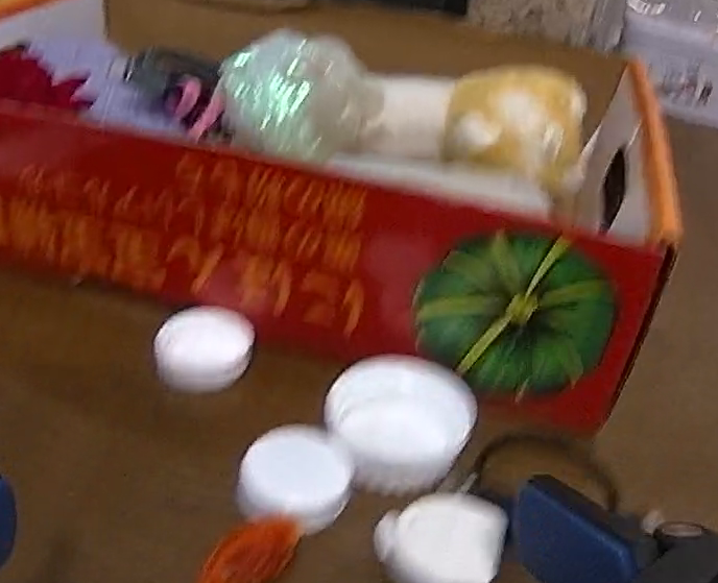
The distance separating the surface at <520, 432> and the surface at <483, 561> is roughly 6.3 centimetres.
The direct distance between the surface at <16, 357> and the surface at <388, 532> works out to 13.8 centimetres.
The estimated depth of the surface at <16, 357> from the camera is 24.1 centimetres.
The estimated distance from the surface at <236, 388> to the surface at <411, 401> is 5.7 centimetres.
Of the surface at <388, 532> and the surface at <411, 401>, nearest the camera position is the surface at <388, 532>.
The surface at <483, 561> appears at a camera distance of 18.1 centimetres.
